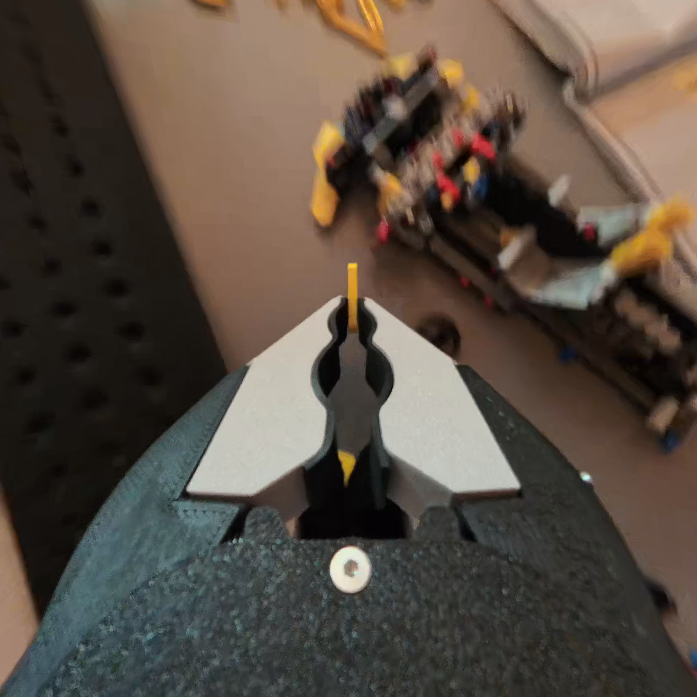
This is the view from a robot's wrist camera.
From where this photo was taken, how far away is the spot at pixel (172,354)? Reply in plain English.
The depth at the spot at pixel (172,354) is 15.5 centimeters.
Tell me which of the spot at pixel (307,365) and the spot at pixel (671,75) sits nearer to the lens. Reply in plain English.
Looking at the spot at pixel (307,365) and the spot at pixel (671,75), the camera sits closer to the spot at pixel (307,365).
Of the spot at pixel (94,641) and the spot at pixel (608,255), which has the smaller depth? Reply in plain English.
Of the spot at pixel (608,255) and the spot at pixel (94,641), the one nearer the lens is the spot at pixel (94,641).
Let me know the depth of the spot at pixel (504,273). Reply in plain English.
The distance between the lens and the spot at pixel (504,273) is 16.3 centimeters.
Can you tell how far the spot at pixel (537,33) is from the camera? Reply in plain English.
Seen from the camera, the spot at pixel (537,33) lies at a depth of 19.0 centimeters.
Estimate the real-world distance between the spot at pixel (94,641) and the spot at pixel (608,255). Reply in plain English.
From the spot at pixel (94,641) to the spot at pixel (608,255) it is 19.0 centimeters.
